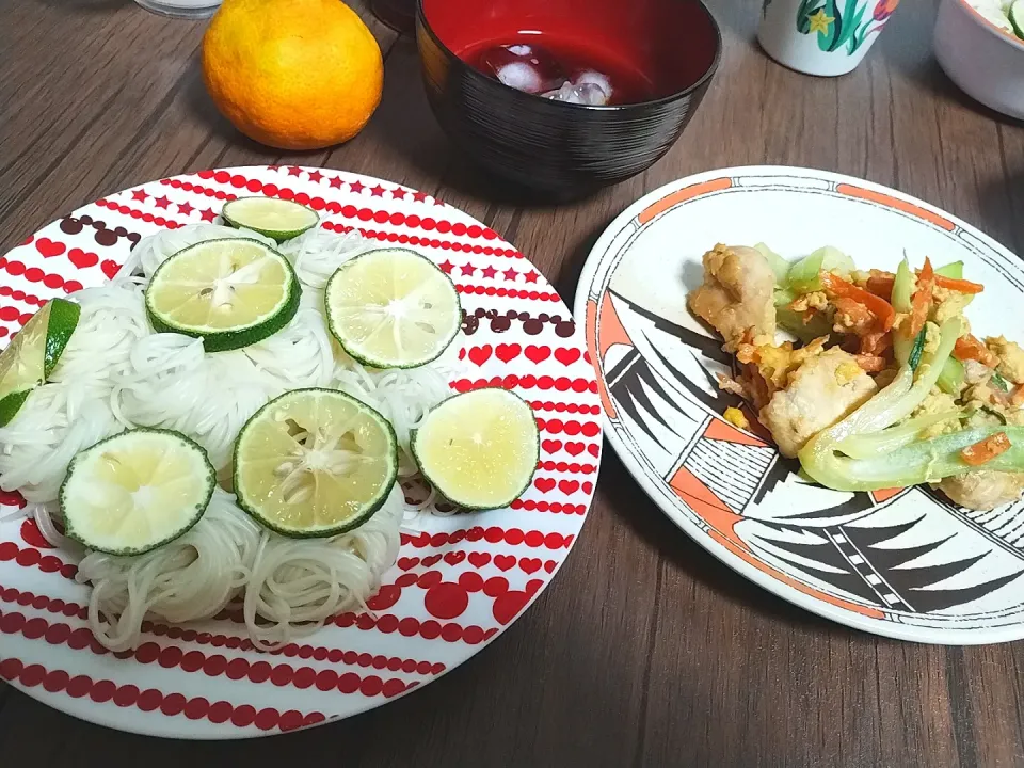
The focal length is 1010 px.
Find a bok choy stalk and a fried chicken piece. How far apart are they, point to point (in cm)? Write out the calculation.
Bok choy stalk: at (897, 446), depth ≈ 34.9 cm
Fried chicken piece: at (816, 399), depth ≈ 34.7 cm
Difference across the image ≈ 3.3 cm
Depth difference = 34.9 - 34.7 = 0.2 cm
Total distance = sqrt(difference across the image^2 + depth difference^2) = sqrt(3.3^2 + 0.2^2) = 3.3 cm
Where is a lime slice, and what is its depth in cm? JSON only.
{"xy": [314, 462], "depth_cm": 29.5}
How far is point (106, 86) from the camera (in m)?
0.44
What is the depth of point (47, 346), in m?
0.29
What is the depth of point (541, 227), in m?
0.41
